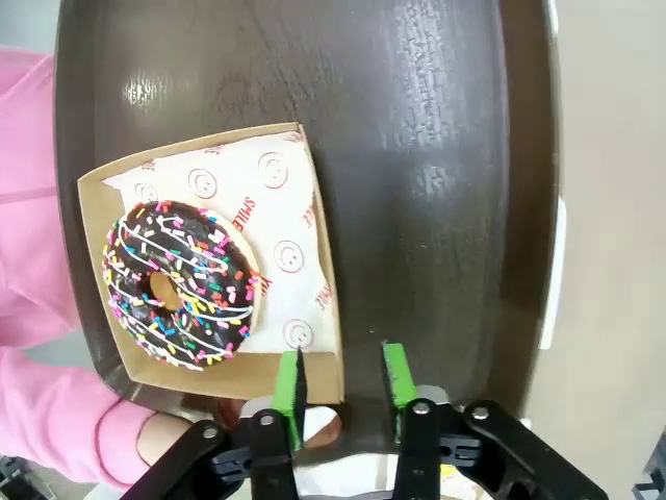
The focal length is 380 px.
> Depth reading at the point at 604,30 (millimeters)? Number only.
263
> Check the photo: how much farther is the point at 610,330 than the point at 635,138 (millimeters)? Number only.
55
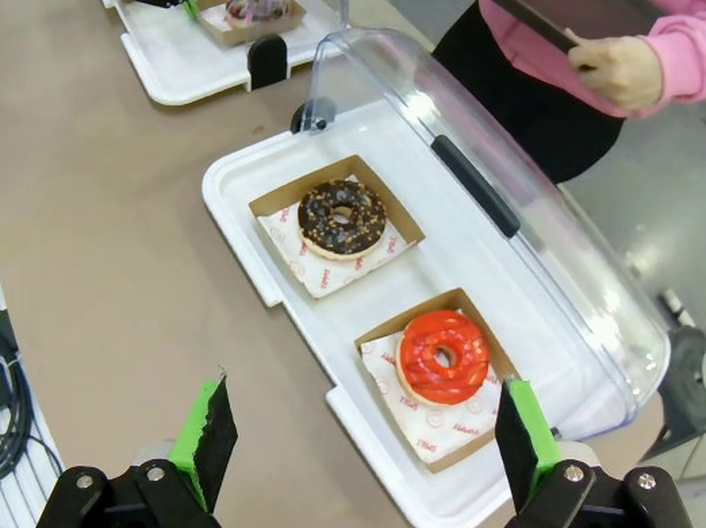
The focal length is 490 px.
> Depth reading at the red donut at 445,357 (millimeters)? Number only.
462
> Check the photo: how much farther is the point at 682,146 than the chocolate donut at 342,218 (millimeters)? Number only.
1667
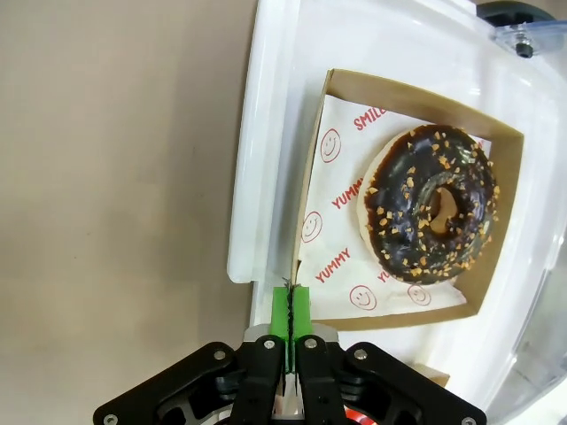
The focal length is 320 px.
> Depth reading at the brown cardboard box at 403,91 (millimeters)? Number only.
140
